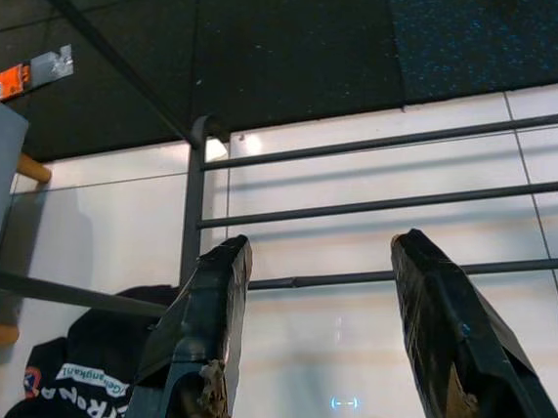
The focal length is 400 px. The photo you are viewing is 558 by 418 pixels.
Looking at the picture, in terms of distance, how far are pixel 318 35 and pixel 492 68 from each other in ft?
1.085

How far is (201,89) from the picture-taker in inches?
32.50

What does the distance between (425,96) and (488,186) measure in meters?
0.192

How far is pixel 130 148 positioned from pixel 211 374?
2.760 ft

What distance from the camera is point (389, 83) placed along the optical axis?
72.0 cm

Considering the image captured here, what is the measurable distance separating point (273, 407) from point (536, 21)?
782 mm

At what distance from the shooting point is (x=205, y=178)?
0.765 m

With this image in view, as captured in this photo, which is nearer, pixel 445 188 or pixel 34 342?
pixel 445 188

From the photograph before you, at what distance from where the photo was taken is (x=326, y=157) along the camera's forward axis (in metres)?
0.716

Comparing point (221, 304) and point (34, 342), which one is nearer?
point (221, 304)

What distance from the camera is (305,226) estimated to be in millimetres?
683

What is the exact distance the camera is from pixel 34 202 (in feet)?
2.812

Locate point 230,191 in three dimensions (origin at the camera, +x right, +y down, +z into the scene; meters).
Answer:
(-0.091, -0.031, 0.744)

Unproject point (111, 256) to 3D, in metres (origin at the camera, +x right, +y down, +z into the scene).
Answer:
(-0.320, 0.092, 0.762)

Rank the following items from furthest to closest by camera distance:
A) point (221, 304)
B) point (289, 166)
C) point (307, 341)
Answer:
1. point (289, 166)
2. point (307, 341)
3. point (221, 304)

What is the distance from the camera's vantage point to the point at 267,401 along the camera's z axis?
605mm

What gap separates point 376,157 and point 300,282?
0.906ft

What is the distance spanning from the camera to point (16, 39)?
39.58 inches

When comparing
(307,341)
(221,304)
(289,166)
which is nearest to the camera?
(221,304)

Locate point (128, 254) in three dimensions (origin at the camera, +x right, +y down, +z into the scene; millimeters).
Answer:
(-285, 87, 753)

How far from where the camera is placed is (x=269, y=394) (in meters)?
0.608

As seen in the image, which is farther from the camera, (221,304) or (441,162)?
(441,162)

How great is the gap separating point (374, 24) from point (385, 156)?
281 millimetres
